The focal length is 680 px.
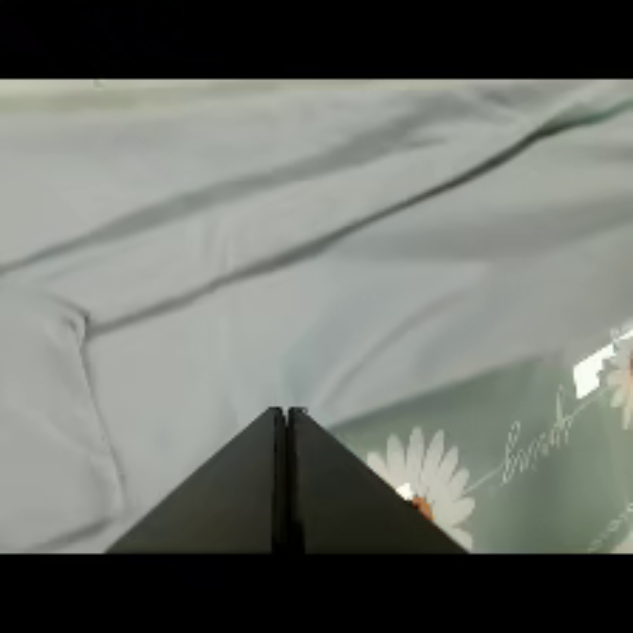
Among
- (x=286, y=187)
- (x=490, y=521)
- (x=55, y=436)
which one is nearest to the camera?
(x=55, y=436)

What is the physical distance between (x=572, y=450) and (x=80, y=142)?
420 mm

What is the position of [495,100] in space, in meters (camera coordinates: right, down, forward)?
(0.134, -0.151, 0.452)

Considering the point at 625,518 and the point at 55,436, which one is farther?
the point at 625,518

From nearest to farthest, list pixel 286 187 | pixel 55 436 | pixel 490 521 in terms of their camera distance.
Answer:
pixel 55 436 < pixel 286 187 < pixel 490 521

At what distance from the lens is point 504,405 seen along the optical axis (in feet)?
1.525

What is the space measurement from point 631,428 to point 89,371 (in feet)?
1.565

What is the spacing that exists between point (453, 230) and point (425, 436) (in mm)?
131

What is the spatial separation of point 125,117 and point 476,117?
24.6cm

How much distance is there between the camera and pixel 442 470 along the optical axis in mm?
423

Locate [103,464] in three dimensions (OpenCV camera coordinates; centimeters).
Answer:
(-8.1, 5.8, 28.5)

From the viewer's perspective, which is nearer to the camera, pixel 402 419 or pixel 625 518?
pixel 402 419

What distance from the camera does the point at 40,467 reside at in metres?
0.269

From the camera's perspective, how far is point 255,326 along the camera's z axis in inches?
13.18

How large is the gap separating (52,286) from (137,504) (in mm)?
100

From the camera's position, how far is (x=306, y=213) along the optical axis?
354 mm

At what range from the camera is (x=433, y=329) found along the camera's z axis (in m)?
0.419

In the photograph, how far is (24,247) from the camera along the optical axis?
264 millimetres

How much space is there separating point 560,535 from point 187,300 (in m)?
0.357

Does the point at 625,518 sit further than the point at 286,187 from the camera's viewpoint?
Yes

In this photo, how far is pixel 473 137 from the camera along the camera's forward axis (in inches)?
17.23

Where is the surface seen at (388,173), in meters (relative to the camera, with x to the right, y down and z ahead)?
(0.054, -0.089, 0.391)

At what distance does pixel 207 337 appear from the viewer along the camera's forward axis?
318 mm
